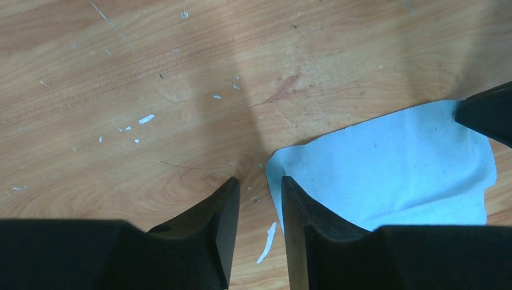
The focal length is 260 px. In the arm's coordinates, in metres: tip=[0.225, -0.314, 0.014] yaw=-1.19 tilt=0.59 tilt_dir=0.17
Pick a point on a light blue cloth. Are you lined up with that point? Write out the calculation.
Light blue cloth: pixel (400, 169)
Spot straight below the gripper: (258, 176)
Offset right in the image ≈ 0.091 m
Offset up in the image ≈ 0.000 m
Image right, in the arm's axes = (cos(yaw), sin(yaw)) = (cos(-1.19), sin(-1.19)) = (0.372, -0.928)
Image up, in the arm's axes = (-sin(yaw), cos(yaw)) = (0.928, 0.372)
Move = offset right * image right + offset up * image up = 0.091 * (0.372, -0.928) + 0.000 * (0.928, 0.372) = (0.034, -0.084) m
Goal = tip + move = (0.225, -0.314) + (0.034, -0.084) = (0.259, -0.398) m
Distance to move = sqrt(0.034^2 + (-0.084)^2) = 0.091 m
Lined up (within 0.02 m)? 0.091 >= 0.02, so no
